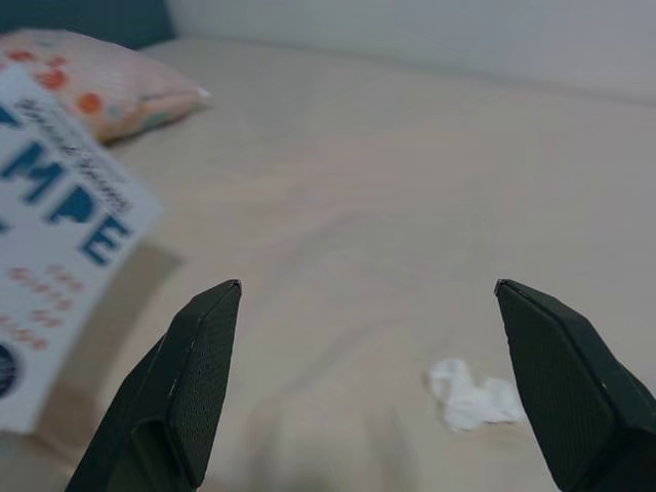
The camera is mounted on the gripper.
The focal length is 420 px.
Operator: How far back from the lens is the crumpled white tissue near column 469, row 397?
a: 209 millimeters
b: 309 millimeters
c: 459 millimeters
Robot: b: 309 millimeters
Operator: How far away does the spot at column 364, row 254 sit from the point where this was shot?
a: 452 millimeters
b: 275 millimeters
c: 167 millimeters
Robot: a: 452 millimeters
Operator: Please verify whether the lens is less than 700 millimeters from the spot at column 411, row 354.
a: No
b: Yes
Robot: b: Yes
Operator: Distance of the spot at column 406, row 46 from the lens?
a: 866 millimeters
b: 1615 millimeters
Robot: a: 866 millimeters
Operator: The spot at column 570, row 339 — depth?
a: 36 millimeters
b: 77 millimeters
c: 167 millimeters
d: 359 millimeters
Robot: b: 77 millimeters
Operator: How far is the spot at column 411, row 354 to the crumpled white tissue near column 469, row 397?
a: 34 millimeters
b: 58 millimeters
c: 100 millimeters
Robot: b: 58 millimeters
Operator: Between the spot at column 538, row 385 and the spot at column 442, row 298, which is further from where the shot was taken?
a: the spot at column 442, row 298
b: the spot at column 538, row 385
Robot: a: the spot at column 442, row 298
